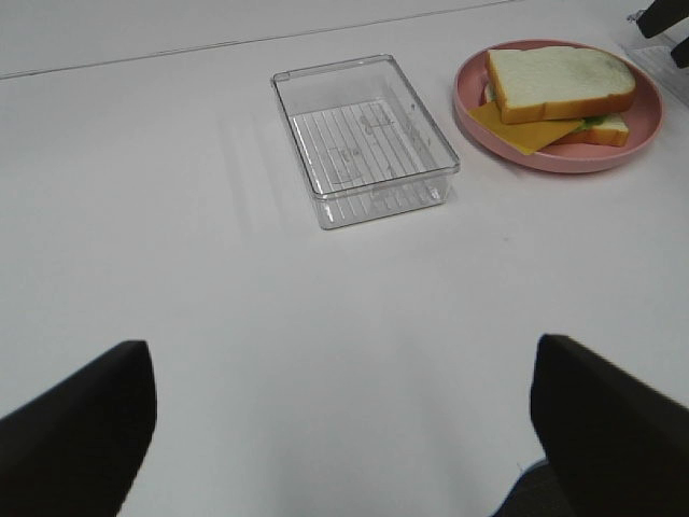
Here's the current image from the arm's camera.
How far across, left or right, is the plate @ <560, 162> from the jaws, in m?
0.208 m to the right or so.
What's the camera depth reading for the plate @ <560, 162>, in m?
That's 0.497 m.
